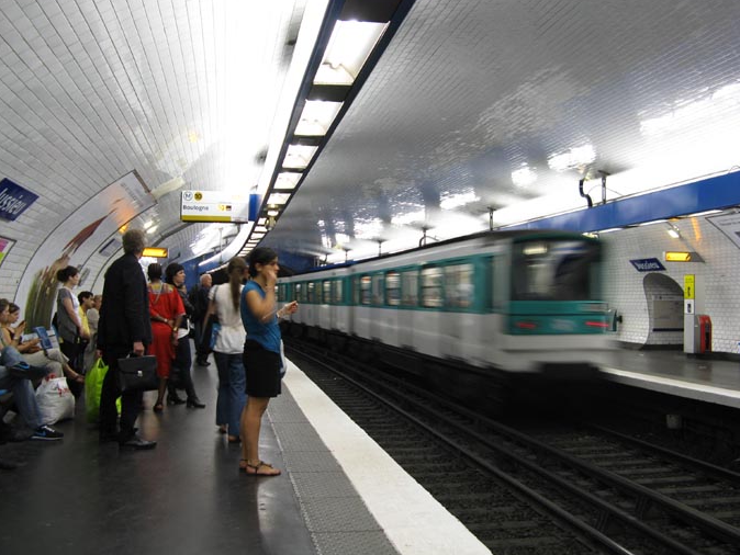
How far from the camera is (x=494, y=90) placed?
944cm

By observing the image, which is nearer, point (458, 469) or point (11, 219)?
point (458, 469)

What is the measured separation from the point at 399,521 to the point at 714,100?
8.68m

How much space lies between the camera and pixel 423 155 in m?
13.4

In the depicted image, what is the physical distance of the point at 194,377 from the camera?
947cm

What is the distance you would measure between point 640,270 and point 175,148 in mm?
11298

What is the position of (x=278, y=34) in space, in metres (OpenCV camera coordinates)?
(-1.11, -2.94, 7.78)

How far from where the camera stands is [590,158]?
1303 cm

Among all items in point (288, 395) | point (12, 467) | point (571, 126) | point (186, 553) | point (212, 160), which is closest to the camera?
point (186, 553)

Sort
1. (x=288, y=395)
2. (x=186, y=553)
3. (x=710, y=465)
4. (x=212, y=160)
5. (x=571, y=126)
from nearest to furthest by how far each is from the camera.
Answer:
(x=186, y=553) < (x=710, y=465) < (x=288, y=395) < (x=571, y=126) < (x=212, y=160)

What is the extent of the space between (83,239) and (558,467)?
31.1ft

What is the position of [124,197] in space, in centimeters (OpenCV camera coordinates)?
(-458, -149, 1200)

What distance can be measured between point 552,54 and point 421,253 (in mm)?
3951

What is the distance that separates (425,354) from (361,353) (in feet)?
18.9

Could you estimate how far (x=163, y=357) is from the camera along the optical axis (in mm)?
6380

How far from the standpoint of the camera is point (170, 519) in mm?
3327

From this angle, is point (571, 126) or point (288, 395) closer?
point (288, 395)

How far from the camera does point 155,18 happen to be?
6415mm

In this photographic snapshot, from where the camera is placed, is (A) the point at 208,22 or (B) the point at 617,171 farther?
(B) the point at 617,171

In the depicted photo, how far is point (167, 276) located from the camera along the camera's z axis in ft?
22.3

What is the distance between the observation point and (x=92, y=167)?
932 cm

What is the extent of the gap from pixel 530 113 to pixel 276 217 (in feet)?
45.7

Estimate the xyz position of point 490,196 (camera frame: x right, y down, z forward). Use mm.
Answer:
(3241, -2179, 17491)
